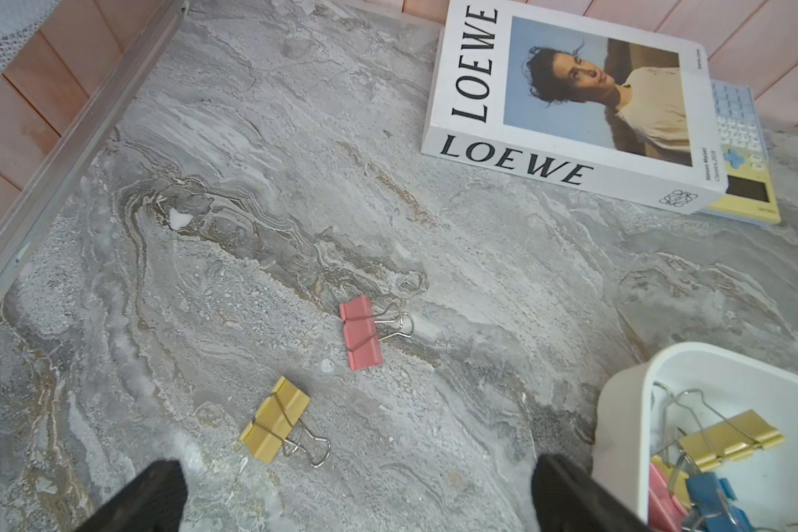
Question: Scanning the image left to right, which of the white LOEWE book located at column 568, row 100 or the yellow clip located at column 727, row 441 would the arm reach last?
Answer: the yellow clip

Question: For a viewer looking at a mirror reflection of this photo, which item sits on the right-hand side, the yellow clip located at column 727, row 441 or the white LOEWE book located at column 568, row 100?
Answer: the white LOEWE book

